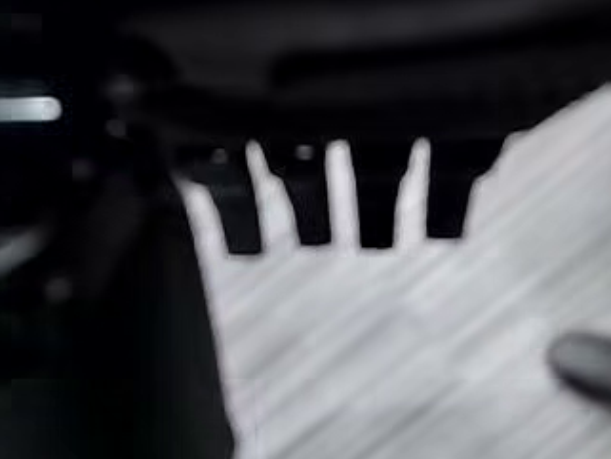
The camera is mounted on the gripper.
Query: What is the depth value of the point at column 210, row 353? Reply in plain English.
Result: Estimated at 8.4 centimetres.
Query: Quick check: how far is the point at column 558, row 313 from the point at column 608, row 345? Reply in plain English.
Result: Roughly 5.8 centimetres.
Query: What's the distance to the point at column 608, row 345 from the camera position? Reply in plain English.
Result: Depth: 55.6 centimetres.
Query: distance from camera to the point at column 573, row 59? Reply in plain English.
Result: Around 6.3 centimetres.
Query: What is the true 3D distance from the point at column 573, row 59 to the point at column 210, row 353? Reply in plain English.
Result: roughly 6.1 centimetres
